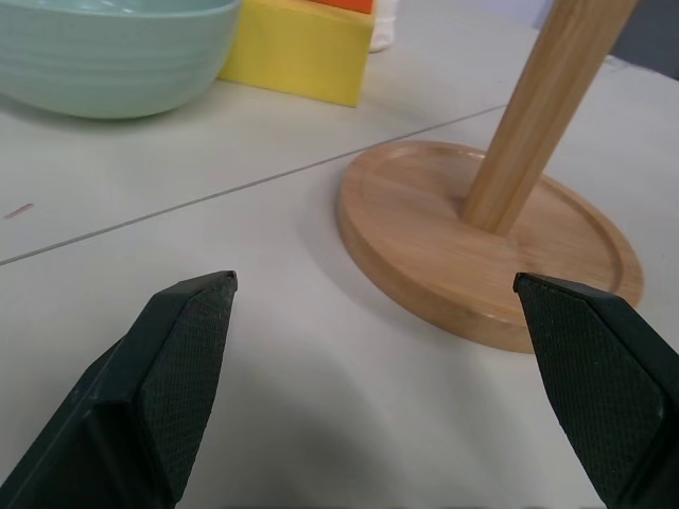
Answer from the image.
Operator: Find the depth of the point at (566, 244).
Robot: About 17.6 cm from the camera.
Operator: How far is the point at (333, 422) from me, looking through this camera?
Robot: I'd estimate 11.2 cm.
Operator: Could you check which is nearer to the camera, the point at (86, 33) or the point at (299, 48)?
Robot: The point at (86, 33), by the look of it.
Operator: Okay, the point at (126, 362) versus the point at (604, 231): which one's closer to the camera?
Robot: The point at (126, 362) is closer to the camera.
